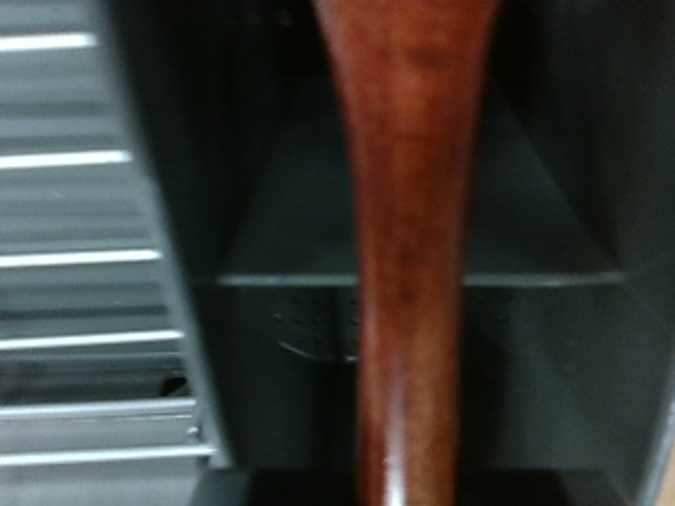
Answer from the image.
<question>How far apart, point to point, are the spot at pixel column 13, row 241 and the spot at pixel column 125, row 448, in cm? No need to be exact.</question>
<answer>~7 cm.</answer>
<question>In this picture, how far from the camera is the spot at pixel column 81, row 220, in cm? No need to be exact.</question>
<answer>~20 cm.</answer>
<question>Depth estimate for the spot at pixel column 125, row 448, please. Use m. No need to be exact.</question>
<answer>~0.19 m.</answer>
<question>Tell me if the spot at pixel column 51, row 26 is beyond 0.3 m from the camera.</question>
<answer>No.</answer>
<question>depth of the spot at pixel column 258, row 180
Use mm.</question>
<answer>~97 mm.</answer>
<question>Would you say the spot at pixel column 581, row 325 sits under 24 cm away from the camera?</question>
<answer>Yes.</answer>
